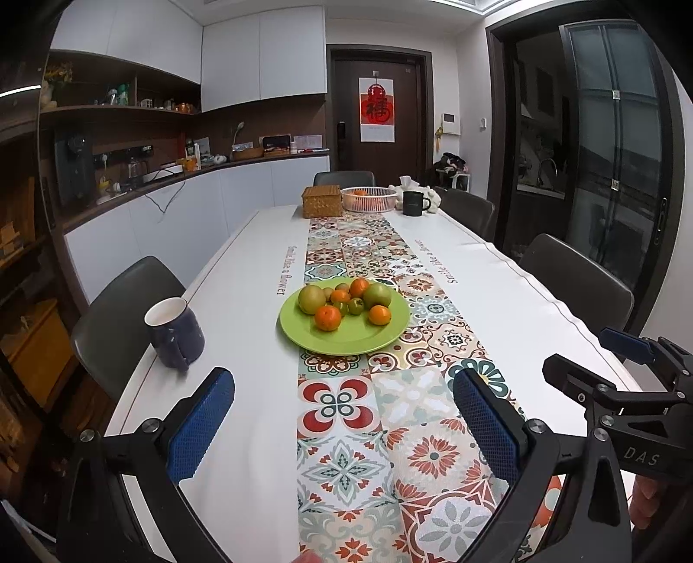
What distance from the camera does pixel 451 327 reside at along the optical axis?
1.395 ft

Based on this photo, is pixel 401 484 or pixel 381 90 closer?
pixel 401 484

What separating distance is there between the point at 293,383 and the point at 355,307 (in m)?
0.17

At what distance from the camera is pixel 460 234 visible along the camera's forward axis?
2.742 feet

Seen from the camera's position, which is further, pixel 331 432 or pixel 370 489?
pixel 331 432

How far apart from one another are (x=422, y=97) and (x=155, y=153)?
2.32 metres

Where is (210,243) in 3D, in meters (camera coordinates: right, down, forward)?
(-0.912, -0.350, 1.646)

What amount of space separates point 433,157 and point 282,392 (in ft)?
8.06

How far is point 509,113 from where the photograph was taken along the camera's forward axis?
53.76 inches

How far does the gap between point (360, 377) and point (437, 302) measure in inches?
9.25

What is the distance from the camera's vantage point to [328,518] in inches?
7.28

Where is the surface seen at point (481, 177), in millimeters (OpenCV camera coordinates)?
(1130, -962, 1823)

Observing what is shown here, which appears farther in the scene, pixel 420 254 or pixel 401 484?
pixel 420 254

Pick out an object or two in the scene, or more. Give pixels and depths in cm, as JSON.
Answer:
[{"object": "glossy green plate", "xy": [347, 340], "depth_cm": 40.1}]

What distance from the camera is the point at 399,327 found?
40.1 centimetres

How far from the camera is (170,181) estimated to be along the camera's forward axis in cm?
109.4

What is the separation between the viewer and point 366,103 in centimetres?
198.8

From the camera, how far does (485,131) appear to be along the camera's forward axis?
1597 millimetres
